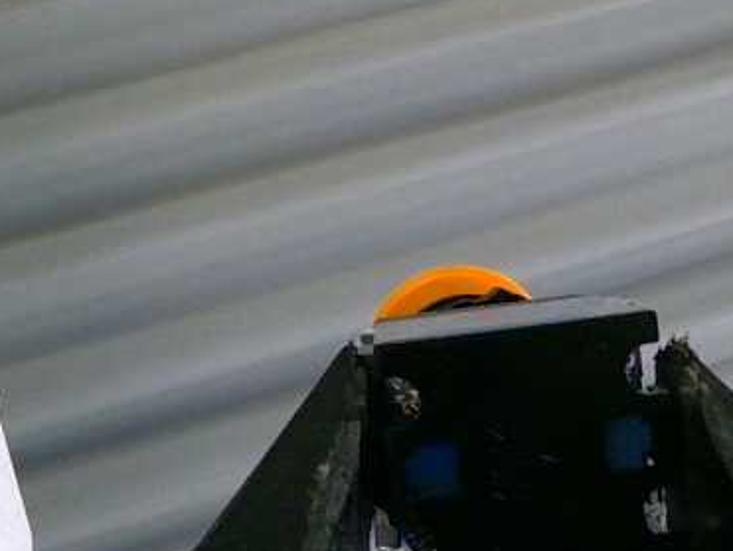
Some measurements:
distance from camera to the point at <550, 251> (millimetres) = 958
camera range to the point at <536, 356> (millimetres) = 89
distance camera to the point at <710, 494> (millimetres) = 82
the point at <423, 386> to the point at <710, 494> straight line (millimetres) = 33
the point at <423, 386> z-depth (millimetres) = 90
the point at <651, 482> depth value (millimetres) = 90
